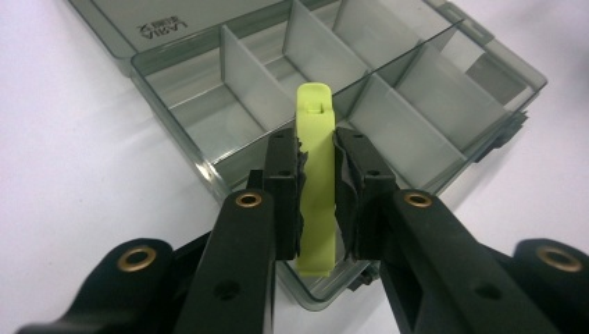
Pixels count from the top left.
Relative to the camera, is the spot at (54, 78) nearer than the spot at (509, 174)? yes
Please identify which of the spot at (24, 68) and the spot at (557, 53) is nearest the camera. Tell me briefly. Should be the spot at (24, 68).
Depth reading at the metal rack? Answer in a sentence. I don't see the metal rack anywhere in the frame.
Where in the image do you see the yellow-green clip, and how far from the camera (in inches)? (317, 173), 3.9 in
